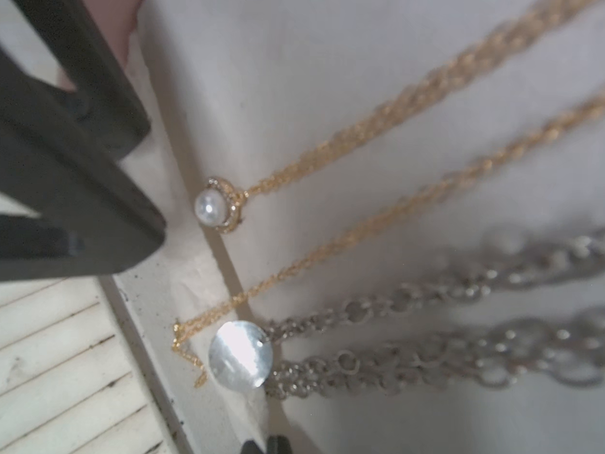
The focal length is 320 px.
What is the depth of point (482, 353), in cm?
5.7
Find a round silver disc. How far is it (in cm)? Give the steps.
Position in the image: (239, 353)
Endpoints: (209, 356), (273, 356)
Size in pixels = 273 − 209 = 64 px
Actual size ≈ 1.8 cm
Depth = focal length × actual size / size in pixels = 320 × 1.8 / 64 = 9.0 cm
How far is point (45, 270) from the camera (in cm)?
6.1
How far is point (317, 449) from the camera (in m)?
0.09
